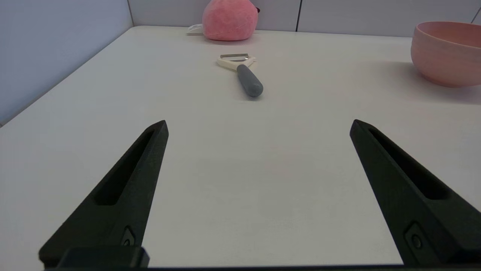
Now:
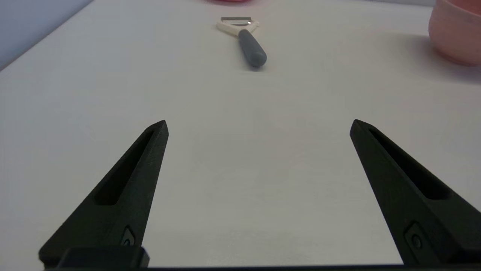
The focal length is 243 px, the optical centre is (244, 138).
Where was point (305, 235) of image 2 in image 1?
[306, 250]
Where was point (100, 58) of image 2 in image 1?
[111, 95]
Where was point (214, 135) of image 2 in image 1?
[215, 159]
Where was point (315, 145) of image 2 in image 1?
[311, 164]
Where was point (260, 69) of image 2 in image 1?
[258, 98]
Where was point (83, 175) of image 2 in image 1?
hidden
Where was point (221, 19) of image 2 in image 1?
[221, 56]
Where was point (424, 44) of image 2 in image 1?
[410, 70]
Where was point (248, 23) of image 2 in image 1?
[245, 59]
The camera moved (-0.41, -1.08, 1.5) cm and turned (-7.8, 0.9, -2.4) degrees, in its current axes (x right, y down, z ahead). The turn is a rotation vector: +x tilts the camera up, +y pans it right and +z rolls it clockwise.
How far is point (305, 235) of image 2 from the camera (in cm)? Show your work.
Match in image 1: (306, 250)
Lens distortion: small
Without the rotation = (306, 250) rotated by (7.8, -0.9, 2.4) degrees = (295, 214)
Disparity in y = 214 - 235 = -21 px
Pixels from centre = 214 - 138 = 76 px
Depth = (focal length × move down - pixels from centre × move ahead) / disparity = (243 × (-1.08) - 76 × 1.5) / (-21) = (-262.44 - 114) / (-21) = -376.44 / (-21) = 17.9 cm
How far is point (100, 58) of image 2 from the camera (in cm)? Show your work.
Match in image 1: (111, 95)
Lens distortion: small
Without the rotation = (111, 95) rotated by (7.8, -0.9, 2.4) degrees = (104, 53)
Disparity in y = 53 - 58 = -5 px, too small to triangulate
Depth ≈ 31.4 cm
